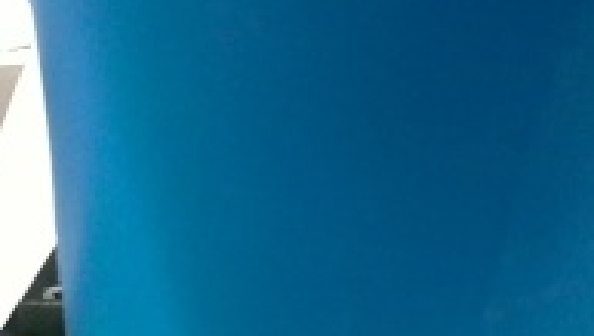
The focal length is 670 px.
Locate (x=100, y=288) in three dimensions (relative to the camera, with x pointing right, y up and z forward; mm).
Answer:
(-17, -10, 56)

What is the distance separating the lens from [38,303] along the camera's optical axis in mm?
89

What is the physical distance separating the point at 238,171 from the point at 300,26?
1.0cm

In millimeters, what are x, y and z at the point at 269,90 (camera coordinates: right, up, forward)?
(-2, 5, 41)

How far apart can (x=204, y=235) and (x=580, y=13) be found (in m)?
0.027

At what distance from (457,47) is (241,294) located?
0.074 feet

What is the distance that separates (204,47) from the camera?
0.041m

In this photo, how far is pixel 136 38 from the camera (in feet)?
0.138

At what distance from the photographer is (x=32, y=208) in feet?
0.936

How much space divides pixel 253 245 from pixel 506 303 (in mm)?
18

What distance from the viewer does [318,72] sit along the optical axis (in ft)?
0.131

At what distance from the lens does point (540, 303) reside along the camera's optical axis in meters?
0.048

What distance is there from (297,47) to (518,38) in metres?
0.012

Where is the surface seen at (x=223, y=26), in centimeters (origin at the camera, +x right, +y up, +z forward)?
(-0.4, 0.8, 4.0)

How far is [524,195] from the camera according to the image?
0.044 meters

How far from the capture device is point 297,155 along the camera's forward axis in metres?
0.042

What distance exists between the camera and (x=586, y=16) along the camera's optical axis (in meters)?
0.039
